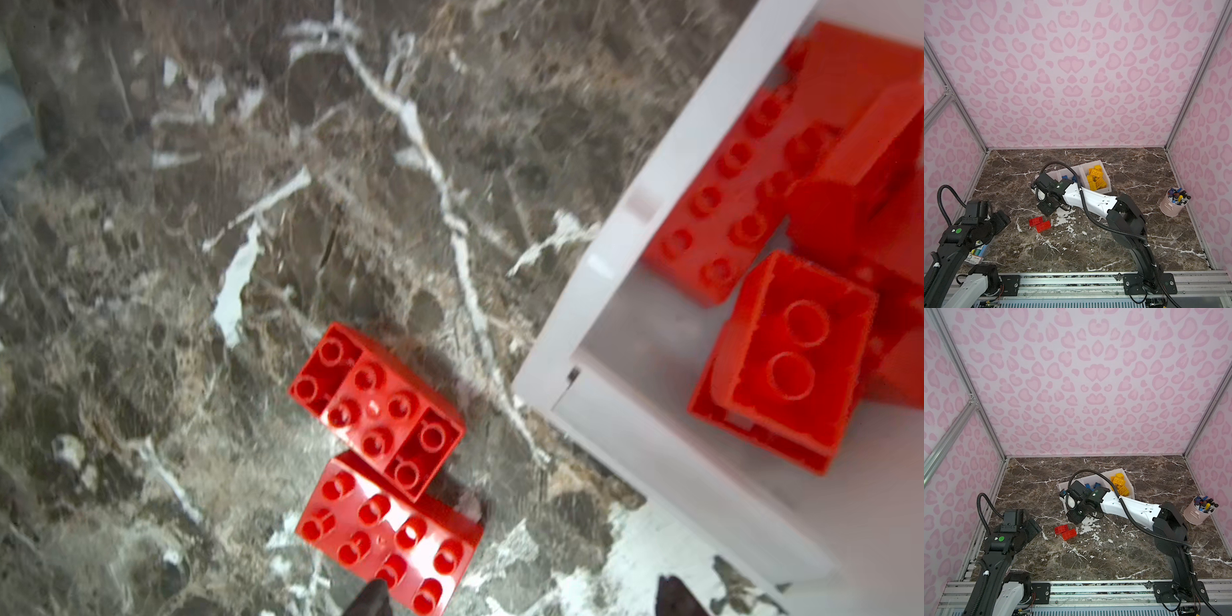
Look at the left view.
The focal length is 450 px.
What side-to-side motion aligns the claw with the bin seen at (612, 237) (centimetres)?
2.0 centimetres to the right
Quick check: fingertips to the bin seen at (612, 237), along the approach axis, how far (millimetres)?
~37 millimetres
